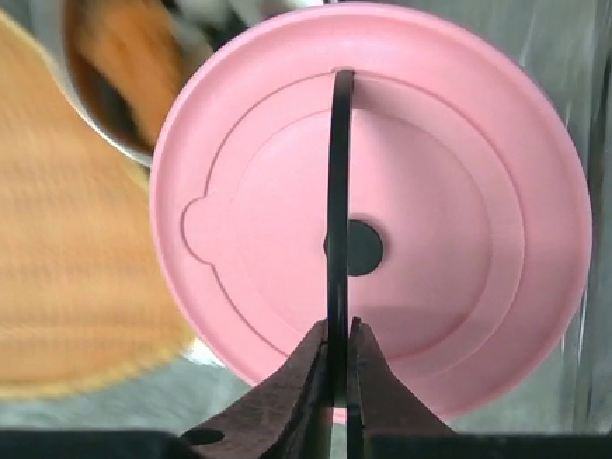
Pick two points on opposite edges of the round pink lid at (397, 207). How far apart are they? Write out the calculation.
Physical size ≈ 12.0 cm
Opposite edges: (153, 166), (589, 240)
Apparent size = √((589 - 153)² + (240 - 166)²) = 442 px
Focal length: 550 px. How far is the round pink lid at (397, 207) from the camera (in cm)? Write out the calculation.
Distance = focal length × physical size / apparent size = 550 × 12.0 / 442 = 14.9 cm
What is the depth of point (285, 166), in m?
0.16
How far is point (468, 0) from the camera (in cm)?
26.6
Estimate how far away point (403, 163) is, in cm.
15.2
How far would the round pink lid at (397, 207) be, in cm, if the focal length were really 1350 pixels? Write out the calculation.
Distance = focal length × physical size / apparent size = 1350 × 12.0 / 442 = 36.7 cm
